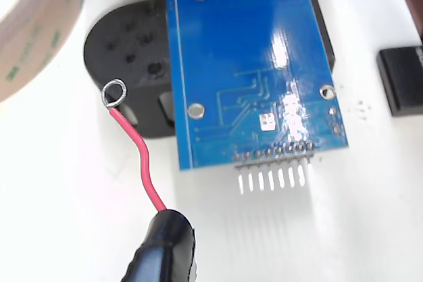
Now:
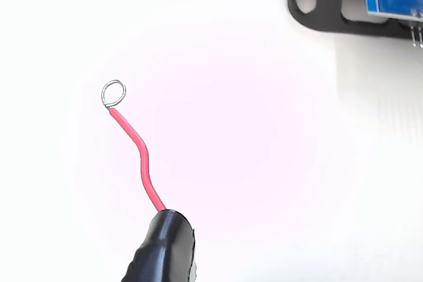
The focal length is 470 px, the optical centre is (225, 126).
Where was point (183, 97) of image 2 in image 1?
[26, 243]
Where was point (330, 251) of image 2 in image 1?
out of view
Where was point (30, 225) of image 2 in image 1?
out of view
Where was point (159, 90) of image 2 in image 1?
[5, 238]
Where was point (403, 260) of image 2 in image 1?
out of view
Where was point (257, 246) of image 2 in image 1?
out of view
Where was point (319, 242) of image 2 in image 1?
out of view
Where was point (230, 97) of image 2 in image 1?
[68, 238]
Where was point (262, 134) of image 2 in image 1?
[105, 275]
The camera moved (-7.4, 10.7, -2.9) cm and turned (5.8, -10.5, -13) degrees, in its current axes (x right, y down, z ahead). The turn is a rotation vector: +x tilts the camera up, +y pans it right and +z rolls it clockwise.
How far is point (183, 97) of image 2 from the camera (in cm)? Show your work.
Same point in image 1: (26, 243)
Lens distortion: too large to triangulate
Depth by eye ≈ 33.6 cm
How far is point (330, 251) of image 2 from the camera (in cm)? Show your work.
Same point in image 1: out of view, so can't triangulate
Depth by eye ≈ 26.5 cm
